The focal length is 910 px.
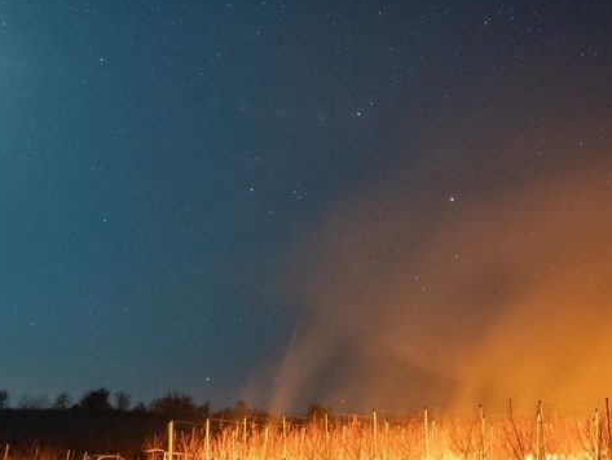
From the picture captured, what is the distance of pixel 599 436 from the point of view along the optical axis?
96.1ft

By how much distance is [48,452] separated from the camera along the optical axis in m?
51.6

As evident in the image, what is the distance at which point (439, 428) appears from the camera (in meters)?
37.2

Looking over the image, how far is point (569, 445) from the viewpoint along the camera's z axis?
119ft

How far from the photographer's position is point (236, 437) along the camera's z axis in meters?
40.6

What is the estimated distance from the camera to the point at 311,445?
38.1 m

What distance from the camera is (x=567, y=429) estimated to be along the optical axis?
36910 mm

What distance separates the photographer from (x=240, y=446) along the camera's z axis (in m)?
39.1

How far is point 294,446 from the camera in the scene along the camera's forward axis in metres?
39.1
